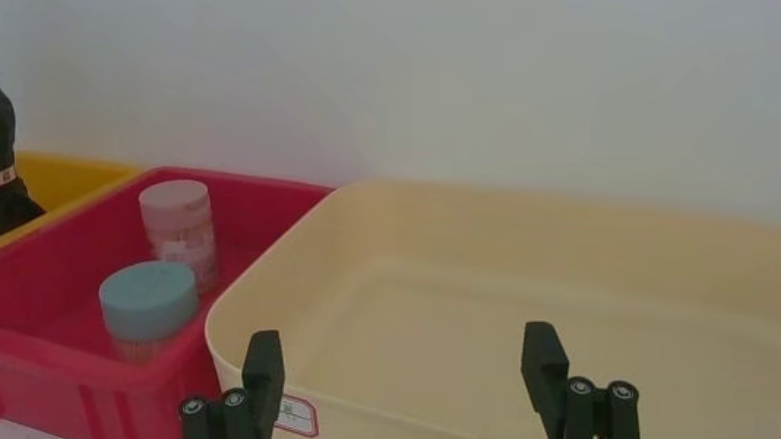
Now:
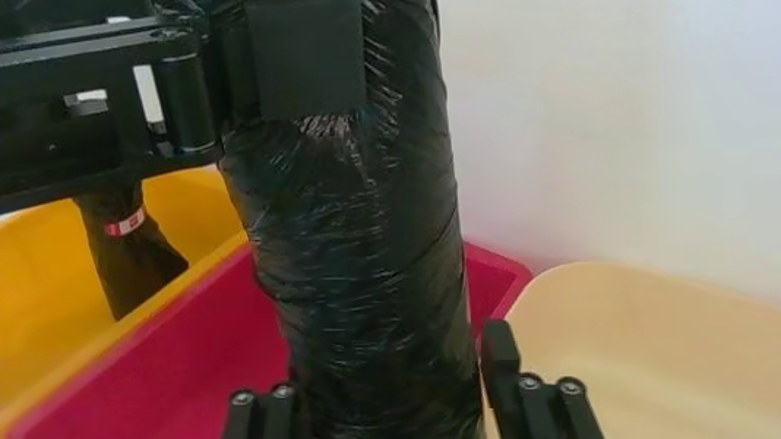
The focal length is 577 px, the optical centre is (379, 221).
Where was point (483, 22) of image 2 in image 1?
[281, 7]
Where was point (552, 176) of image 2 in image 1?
[343, 119]
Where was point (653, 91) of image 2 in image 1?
[395, 45]
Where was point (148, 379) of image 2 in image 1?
[22, 284]
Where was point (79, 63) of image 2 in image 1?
moved
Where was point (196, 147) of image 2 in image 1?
moved
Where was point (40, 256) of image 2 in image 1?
out of view
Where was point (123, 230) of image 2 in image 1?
out of view
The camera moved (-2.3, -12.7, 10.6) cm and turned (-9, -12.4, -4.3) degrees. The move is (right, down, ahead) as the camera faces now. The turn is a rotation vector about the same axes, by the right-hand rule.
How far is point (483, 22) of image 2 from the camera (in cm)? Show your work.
In image 1: (281, 7)
Lens distortion: small
Corrected for the turn = (281, 7) rotated by (9, 12.4, 4.3) degrees = (425, -103)
Parallax in y = -103 - 22 = -125 px
Pixels from centre = -103 - 221 = -324 px
Depth = (focal length * move down - pixels from centre * move ahead) / parallax = (577 * (-12.7) - (-324) * 10.6) / (-125) = (-7327.9 - (-3434.4)) / (-125) = -3893.5 / (-125) = 31.1 cm
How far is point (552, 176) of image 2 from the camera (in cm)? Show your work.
In image 1: (343, 119)
Lens distortion: small
Corrected for the turn = (343, 119) rotated by (9, 12.4, 4.3) degrees = (482, 22)
Parallax in y = 22 - 176 = -154 px
Pixels from centre = 22 - 221 = -199 px
Depth = (focal length * move down - pixels from centre * move ahead) / parallax = (577 * (-12.7) - (-199) * 10.6) / (-154) = (-7327.9 - (-2109.4)) / (-154) = -5218.5 / (-154) = 33.9 cm
